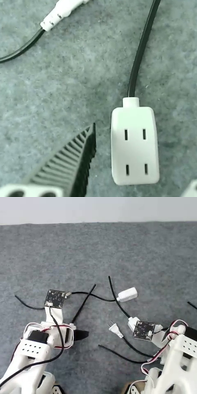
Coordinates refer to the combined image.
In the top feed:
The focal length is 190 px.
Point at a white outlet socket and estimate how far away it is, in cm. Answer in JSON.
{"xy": [134, 144], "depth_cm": 10.9}
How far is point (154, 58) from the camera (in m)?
0.125
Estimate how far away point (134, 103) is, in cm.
11.5
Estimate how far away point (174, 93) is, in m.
0.129
